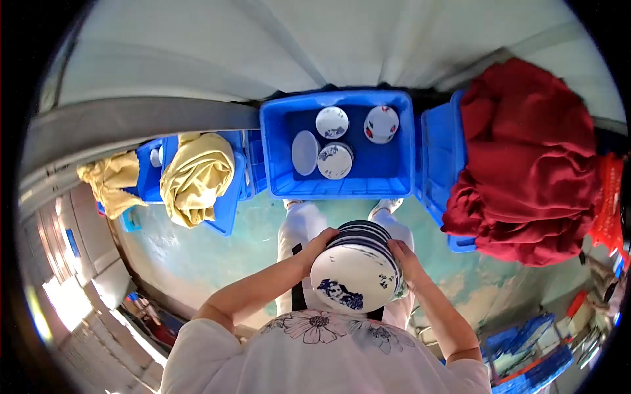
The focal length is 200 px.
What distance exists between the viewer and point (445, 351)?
0.28 meters

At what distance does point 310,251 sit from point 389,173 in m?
0.73

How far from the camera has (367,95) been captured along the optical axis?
79.2 centimetres

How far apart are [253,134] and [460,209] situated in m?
0.84

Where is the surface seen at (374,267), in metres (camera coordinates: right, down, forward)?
(0.079, 0.110, 0.335)

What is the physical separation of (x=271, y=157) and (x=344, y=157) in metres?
0.32

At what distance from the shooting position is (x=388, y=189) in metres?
0.86

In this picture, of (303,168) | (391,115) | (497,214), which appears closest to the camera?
(497,214)

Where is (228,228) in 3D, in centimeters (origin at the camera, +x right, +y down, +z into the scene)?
(-48.4, 11.7, 88.0)

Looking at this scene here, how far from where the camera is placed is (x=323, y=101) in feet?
2.71

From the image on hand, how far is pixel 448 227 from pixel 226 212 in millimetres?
901

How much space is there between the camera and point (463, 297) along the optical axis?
1220mm

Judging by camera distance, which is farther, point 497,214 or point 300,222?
point 300,222

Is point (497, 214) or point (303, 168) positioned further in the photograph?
point (303, 168)

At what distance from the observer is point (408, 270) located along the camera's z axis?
34.4 cm

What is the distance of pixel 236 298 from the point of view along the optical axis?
0.963 feet

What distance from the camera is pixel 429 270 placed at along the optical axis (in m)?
1.19

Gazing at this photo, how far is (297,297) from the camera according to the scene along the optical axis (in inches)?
14.36

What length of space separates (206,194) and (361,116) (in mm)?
807

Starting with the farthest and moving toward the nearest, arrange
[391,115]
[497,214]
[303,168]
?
1. [303,168]
2. [391,115]
3. [497,214]

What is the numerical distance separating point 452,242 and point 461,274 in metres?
1.00

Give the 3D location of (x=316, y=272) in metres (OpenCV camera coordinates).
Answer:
(-0.023, 0.125, 0.354)
